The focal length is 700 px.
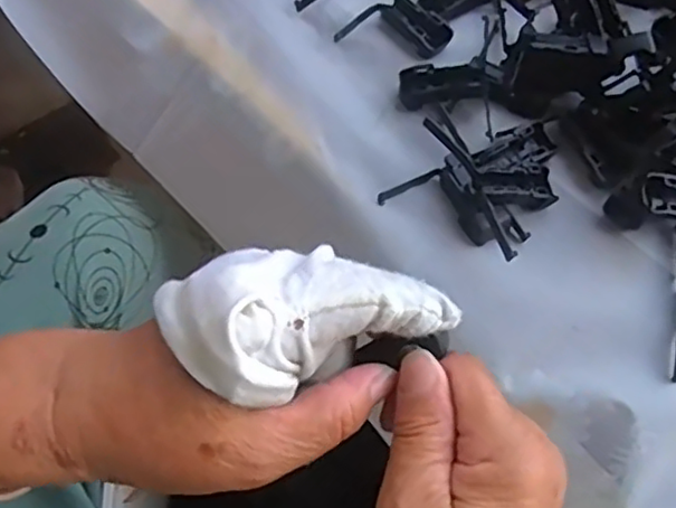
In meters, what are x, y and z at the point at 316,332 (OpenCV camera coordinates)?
(-0.006, 0.025, 0.226)

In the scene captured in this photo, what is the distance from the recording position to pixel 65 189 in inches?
17.24

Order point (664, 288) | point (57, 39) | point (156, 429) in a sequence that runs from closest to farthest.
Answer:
point (156, 429)
point (664, 288)
point (57, 39)

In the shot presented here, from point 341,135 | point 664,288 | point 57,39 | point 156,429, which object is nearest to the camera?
point 156,429

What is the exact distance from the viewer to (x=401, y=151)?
38.0 centimetres

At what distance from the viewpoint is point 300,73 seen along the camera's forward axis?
40.7cm

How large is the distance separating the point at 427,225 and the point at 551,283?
6.9 centimetres

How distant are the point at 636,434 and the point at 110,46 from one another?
36.4 cm

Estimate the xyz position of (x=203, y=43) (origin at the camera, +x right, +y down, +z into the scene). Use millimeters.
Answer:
(-75, -120, 415)

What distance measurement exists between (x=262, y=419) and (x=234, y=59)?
0.797ft

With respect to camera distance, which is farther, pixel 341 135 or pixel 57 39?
pixel 57 39

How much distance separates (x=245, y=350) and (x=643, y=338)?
0.21m

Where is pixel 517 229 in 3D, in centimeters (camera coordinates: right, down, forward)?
(9.2, -1.2, 35.2)

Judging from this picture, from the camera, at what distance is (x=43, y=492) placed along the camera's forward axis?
1.354 ft

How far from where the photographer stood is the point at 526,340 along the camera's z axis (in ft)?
1.08

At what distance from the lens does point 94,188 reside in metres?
0.44

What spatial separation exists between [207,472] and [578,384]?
17.9 cm

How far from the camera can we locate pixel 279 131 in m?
0.39

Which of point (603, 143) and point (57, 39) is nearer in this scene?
point (603, 143)

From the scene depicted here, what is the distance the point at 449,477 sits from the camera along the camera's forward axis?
229 mm

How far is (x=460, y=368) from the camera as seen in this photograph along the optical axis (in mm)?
243

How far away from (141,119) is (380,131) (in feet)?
0.49

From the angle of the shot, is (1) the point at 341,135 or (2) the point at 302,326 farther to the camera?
(1) the point at 341,135
